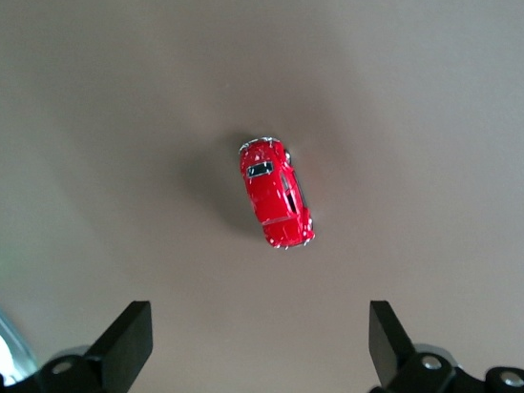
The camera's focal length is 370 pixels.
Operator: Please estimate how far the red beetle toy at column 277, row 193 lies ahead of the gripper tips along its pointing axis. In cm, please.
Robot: Estimated 15.5 cm.
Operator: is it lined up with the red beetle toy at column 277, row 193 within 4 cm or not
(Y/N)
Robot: Y
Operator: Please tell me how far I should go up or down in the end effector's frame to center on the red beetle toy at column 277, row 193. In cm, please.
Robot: It's 2.7 cm up.
